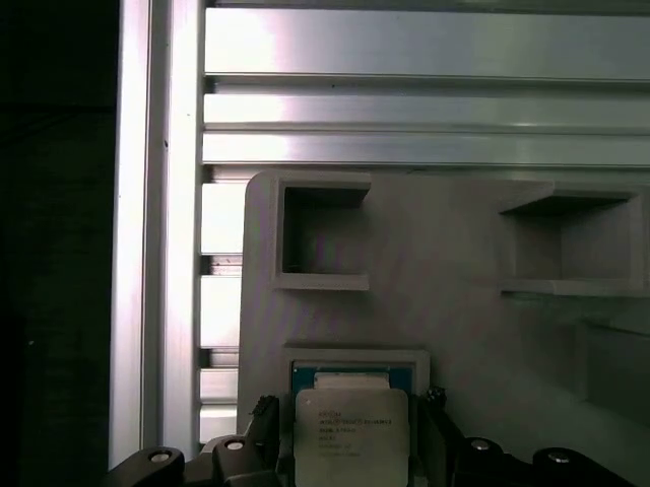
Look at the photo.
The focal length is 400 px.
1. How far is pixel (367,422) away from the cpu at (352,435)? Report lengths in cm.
0.7cm
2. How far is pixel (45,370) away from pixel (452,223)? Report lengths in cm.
113.6cm
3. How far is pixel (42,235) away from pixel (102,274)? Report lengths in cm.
18.2cm
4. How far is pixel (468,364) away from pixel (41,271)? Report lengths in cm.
112.2cm
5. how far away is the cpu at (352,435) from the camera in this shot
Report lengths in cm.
14.8cm
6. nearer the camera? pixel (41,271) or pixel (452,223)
pixel (452,223)
